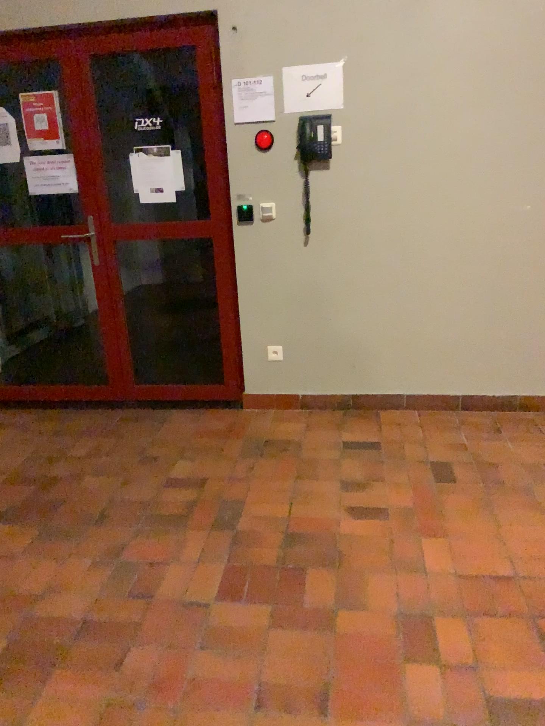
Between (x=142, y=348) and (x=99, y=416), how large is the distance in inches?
43.0

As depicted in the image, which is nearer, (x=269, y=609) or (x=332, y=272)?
(x=269, y=609)

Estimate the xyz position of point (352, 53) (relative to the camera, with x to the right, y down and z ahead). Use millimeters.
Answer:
(392, -1463, 2916)

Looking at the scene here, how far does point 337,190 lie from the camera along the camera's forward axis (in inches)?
123

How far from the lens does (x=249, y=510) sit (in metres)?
2.53

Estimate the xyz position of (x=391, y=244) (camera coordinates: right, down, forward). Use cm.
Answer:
(64, -59, 317)

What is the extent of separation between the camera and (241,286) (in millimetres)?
3377

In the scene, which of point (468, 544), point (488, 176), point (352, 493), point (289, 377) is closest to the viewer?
point (468, 544)

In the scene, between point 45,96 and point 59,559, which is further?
point 45,96

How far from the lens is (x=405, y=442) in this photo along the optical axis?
10.0ft

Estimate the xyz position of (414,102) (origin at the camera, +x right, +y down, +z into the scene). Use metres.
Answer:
(0.70, -1.24, 2.95)

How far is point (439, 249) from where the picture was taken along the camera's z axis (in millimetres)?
3148

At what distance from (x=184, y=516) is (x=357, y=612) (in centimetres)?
88

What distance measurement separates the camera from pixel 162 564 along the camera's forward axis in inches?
87.2

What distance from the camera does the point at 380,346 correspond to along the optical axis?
133 inches

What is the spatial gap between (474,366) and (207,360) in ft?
6.37

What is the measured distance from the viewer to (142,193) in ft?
11.1

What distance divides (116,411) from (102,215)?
117 cm

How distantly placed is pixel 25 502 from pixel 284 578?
4.23 ft

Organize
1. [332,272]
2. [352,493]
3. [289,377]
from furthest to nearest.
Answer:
[289,377], [332,272], [352,493]

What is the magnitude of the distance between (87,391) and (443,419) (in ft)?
7.21

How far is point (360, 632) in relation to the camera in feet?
6.07

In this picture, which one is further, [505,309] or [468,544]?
[505,309]
